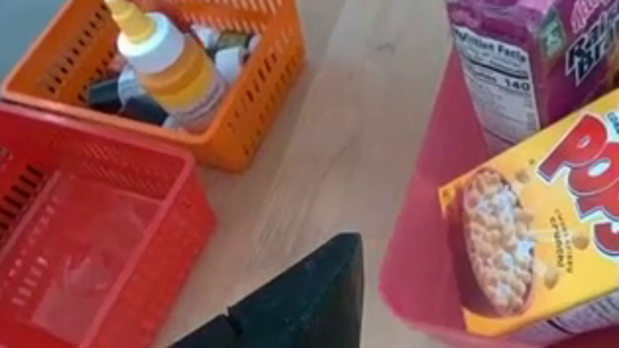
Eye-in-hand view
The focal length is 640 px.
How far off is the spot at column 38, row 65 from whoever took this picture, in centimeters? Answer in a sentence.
Looking through the camera, the spot at column 38, row 65 is about 41.2 cm away.
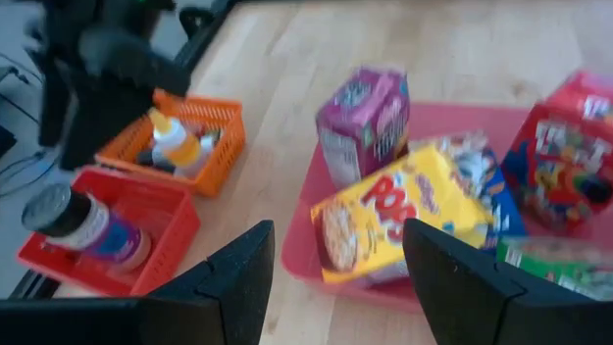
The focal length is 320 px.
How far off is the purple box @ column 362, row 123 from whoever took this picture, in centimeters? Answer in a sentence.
Looking through the camera, the purple box @ column 362, row 123 is about 22.7 cm away.
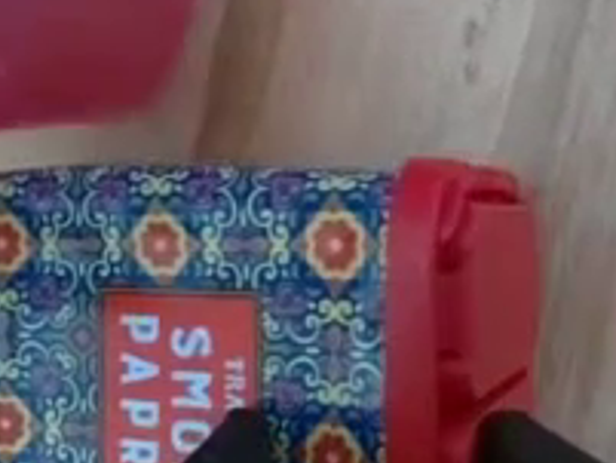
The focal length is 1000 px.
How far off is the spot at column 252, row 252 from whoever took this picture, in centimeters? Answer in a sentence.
Looking through the camera, the spot at column 252, row 252 is about 10.9 cm away.
